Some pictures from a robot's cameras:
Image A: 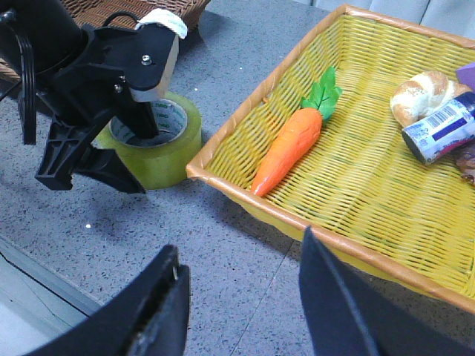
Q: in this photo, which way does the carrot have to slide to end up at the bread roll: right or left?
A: right
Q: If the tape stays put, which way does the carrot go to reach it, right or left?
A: left
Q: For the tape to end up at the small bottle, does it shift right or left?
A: right
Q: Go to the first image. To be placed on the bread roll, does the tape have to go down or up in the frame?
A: up
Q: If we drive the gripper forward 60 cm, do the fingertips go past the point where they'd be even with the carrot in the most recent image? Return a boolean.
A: true
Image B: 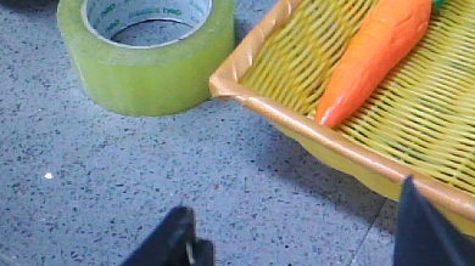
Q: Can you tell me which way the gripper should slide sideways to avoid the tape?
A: right
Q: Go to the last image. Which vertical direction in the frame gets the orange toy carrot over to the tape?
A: down
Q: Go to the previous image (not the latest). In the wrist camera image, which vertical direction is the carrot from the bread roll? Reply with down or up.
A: down
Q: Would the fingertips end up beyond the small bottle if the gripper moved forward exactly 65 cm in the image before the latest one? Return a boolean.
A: true
